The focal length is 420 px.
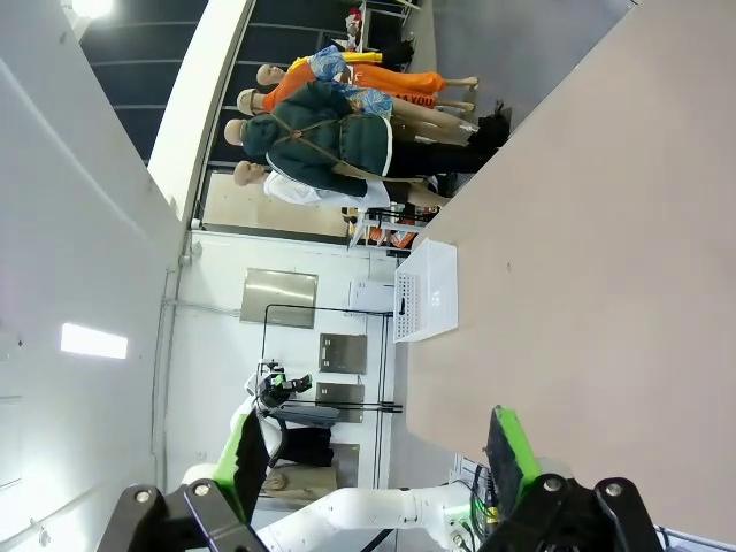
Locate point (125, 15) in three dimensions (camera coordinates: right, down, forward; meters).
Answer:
(-3.226, -3.663, 3.982)

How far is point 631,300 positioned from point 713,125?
0.217 metres

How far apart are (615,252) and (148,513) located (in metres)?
0.513

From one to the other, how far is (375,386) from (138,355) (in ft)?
7.656

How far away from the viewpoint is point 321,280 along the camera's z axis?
4326 millimetres

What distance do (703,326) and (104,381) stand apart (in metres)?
2.931

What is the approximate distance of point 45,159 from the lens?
1.459 metres

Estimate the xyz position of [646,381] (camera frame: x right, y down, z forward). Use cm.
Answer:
(29.8, 9.6, 37.5)

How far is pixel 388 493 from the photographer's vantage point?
38.07 inches

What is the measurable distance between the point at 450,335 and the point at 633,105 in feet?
2.131

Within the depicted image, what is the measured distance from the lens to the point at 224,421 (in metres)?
3.821

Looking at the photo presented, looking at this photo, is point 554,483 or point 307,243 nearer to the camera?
point 554,483

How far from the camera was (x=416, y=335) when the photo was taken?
3.470ft

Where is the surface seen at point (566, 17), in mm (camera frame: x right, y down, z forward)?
(1012, -1413, 1656)

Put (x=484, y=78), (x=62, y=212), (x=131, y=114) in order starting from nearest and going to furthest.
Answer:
(x=62, y=212)
(x=484, y=78)
(x=131, y=114)

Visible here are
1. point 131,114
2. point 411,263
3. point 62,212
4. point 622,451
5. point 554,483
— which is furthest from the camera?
point 131,114

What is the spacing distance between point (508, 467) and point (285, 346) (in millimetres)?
4129

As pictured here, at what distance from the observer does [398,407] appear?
13.720 ft

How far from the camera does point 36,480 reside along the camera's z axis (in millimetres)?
1396

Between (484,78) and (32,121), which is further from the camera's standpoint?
(484,78)

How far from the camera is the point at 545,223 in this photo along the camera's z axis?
60.1cm

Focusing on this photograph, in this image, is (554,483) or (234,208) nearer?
(554,483)

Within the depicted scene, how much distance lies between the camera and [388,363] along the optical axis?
169.34 inches
